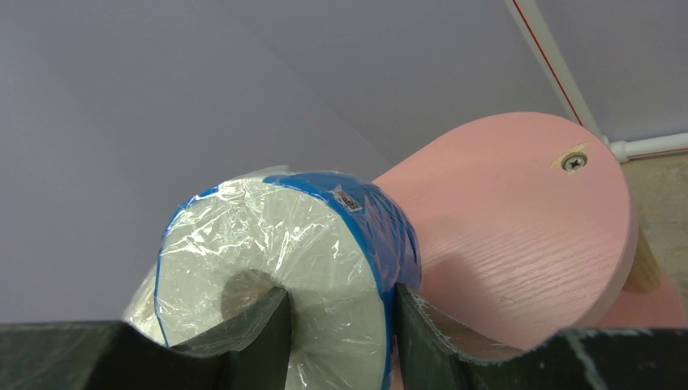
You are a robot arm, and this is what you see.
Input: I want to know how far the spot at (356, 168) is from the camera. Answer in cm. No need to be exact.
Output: 76 centimeters.
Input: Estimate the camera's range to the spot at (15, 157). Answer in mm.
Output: The spot at (15, 157) sits about 412 millimeters away.
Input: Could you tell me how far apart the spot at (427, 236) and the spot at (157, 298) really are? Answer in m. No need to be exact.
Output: Around 0.17 meters.
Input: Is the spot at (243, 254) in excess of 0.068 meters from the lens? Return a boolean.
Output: true
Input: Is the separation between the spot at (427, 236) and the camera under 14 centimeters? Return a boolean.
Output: false
